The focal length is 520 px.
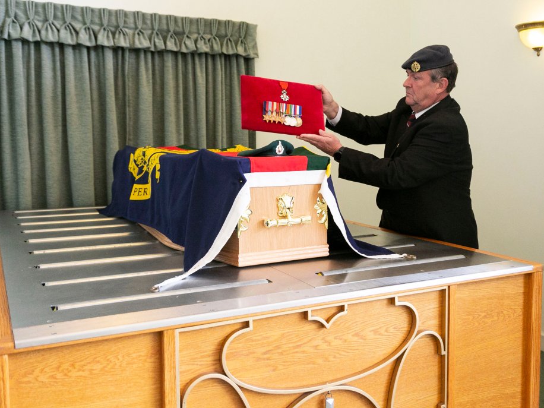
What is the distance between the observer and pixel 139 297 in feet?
3.70

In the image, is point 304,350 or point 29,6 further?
point 29,6

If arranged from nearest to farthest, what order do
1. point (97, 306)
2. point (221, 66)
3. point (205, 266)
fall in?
point (97, 306)
point (205, 266)
point (221, 66)

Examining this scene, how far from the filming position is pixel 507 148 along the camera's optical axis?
9.33 ft

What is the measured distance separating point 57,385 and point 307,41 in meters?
2.79

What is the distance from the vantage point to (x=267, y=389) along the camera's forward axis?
111 cm

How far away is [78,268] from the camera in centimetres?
141

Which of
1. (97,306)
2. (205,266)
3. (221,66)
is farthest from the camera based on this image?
(221,66)

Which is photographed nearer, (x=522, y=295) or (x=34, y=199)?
(x=522, y=295)

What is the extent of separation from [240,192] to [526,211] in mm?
2018

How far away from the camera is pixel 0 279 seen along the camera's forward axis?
1.30 m

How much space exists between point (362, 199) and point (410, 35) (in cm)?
119

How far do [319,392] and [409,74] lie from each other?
52.0 inches

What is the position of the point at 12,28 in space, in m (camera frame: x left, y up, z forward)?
(1.25, 0.85, 2.51)

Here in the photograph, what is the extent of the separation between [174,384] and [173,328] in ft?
0.38

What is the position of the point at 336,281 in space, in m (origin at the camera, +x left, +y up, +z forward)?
(-0.16, -0.19, 1.26)

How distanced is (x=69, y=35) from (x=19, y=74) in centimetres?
31

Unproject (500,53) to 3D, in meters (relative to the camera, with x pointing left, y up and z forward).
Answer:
(-1.26, 0.83, 2.85)

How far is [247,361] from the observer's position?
43.7 inches

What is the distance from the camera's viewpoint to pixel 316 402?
1189mm

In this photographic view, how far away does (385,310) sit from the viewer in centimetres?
126

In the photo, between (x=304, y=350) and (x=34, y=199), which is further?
(x=34, y=199)

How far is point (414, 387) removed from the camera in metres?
1.31
